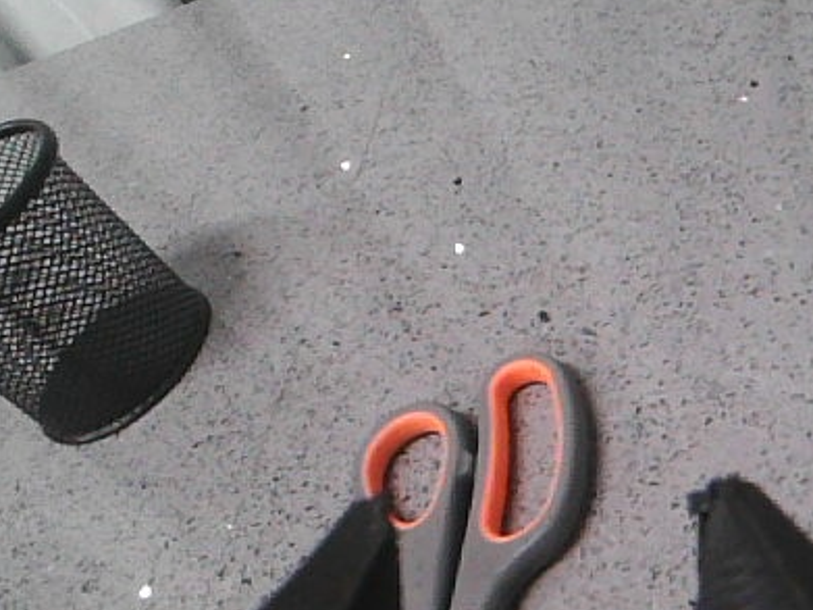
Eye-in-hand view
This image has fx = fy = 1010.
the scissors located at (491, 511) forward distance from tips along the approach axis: 14.8 centimeters.
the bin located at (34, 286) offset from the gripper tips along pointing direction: 24.2 centimeters.
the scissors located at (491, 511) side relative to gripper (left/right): Left.
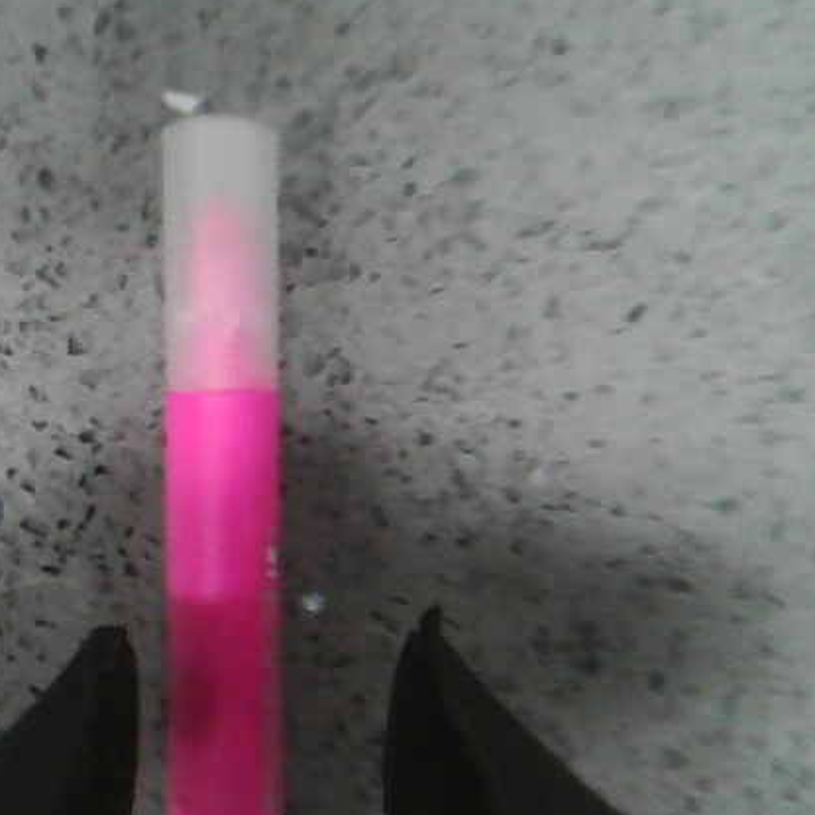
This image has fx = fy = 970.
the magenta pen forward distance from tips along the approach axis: 0.5 centimeters.
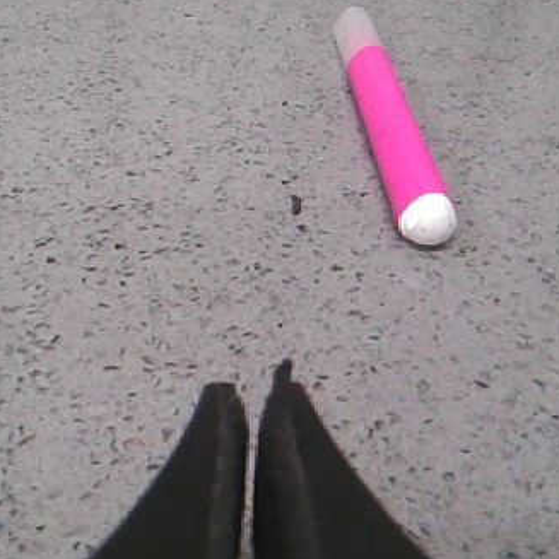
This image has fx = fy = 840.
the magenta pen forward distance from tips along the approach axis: 14.2 centimeters.
